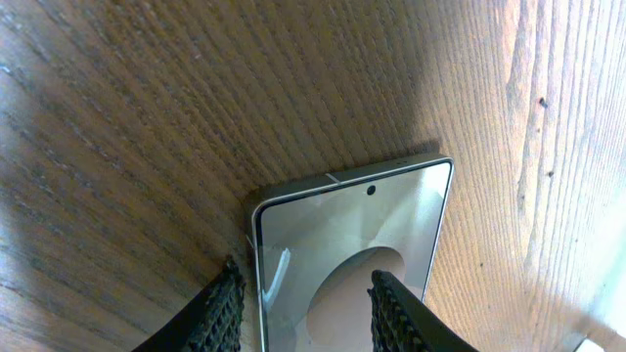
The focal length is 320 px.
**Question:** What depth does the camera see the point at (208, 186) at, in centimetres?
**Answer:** 8.2 centimetres

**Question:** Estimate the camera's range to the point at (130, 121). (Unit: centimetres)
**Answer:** 6.7 centimetres

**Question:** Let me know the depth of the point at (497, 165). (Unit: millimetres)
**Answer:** 159 millimetres

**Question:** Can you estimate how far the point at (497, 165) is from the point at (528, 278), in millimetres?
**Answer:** 158 millimetres

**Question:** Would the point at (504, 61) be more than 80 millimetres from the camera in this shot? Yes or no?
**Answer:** yes

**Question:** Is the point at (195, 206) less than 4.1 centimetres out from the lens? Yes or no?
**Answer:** no

